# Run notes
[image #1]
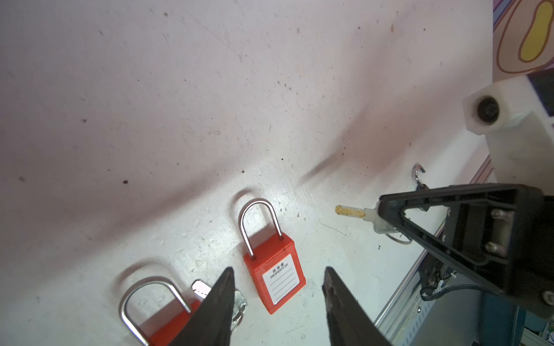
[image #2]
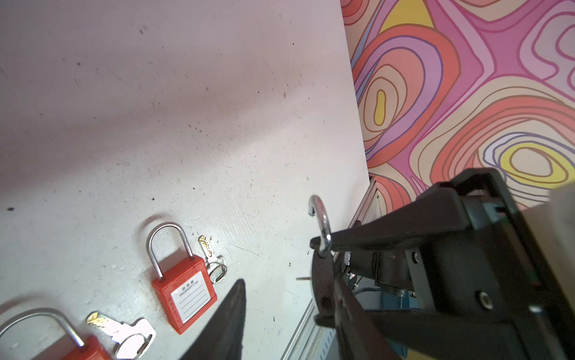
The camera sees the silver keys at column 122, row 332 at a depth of 6.0 inches.
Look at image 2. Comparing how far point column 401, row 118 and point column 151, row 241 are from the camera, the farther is point column 401, row 118.
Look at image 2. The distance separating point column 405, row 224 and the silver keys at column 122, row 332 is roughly 8.4 inches.
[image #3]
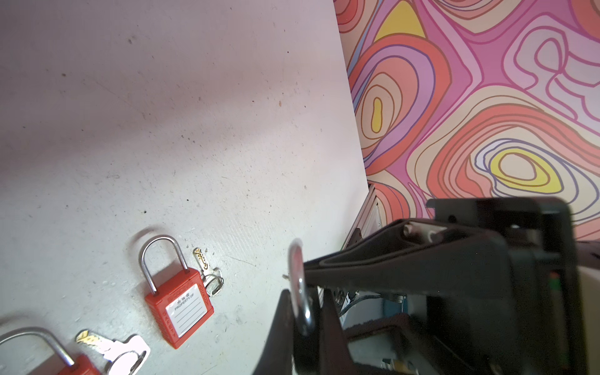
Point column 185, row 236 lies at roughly 7.9 inches from the camera.
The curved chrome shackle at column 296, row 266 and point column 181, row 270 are 6.6 inches apart.
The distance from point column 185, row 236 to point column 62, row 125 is 4.5 inches.
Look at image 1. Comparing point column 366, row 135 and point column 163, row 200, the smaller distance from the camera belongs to point column 163, row 200.
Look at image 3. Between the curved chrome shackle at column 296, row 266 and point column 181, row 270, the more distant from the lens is point column 181, row 270.
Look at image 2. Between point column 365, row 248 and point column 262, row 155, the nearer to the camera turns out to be point column 365, row 248.
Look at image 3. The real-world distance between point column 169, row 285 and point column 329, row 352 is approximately 6.8 inches.
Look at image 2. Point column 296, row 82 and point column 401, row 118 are 15.4 inches apart.
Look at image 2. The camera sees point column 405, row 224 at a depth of 4.1 inches.
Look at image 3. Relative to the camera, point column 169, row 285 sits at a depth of 7.1 inches.
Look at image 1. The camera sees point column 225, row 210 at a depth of 5.7 inches.
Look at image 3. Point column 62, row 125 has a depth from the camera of 5.4 inches.
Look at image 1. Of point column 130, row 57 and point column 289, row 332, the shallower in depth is point column 130, row 57.
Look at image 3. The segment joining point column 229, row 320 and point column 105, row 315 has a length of 4.6 inches.
